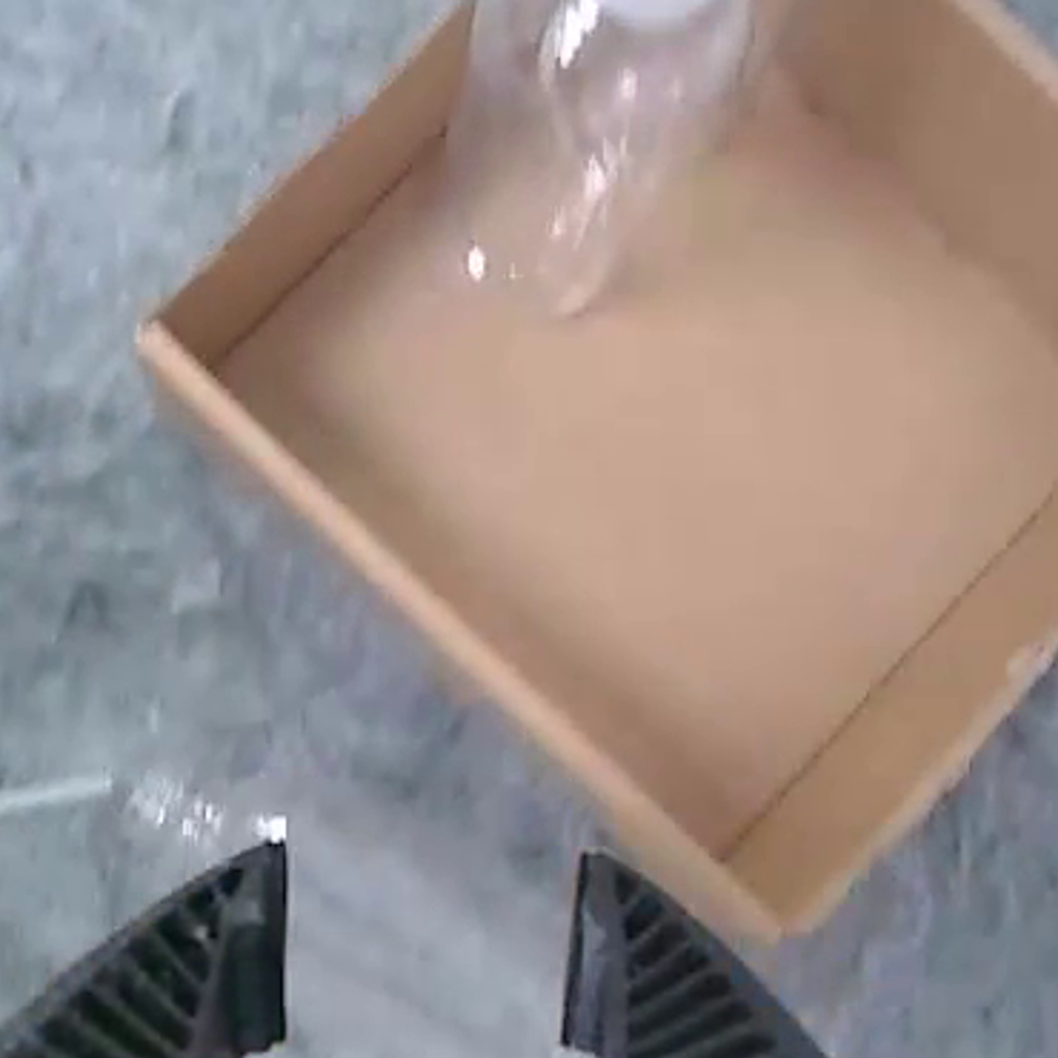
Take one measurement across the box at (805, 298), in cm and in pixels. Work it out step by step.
Physical span ≈ 16.4 cm
Opposite edges: (444, 656), (1050, 57)
Apparent span = sqrt((1050 - 444)^2 + (656 - 57)^2) = 852 px
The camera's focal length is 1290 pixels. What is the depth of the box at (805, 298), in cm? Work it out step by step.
Depth = focal length * physical span / apparent span = 1290 * 16.4 / 852 = 24.8 cm
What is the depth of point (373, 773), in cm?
27.3
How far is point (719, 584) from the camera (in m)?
0.284
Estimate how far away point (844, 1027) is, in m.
0.283
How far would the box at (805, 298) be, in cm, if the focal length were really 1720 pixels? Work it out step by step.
Depth = focal length * physical span / apparent span = 1720 * 16.4 / 852 = 33.1 cm
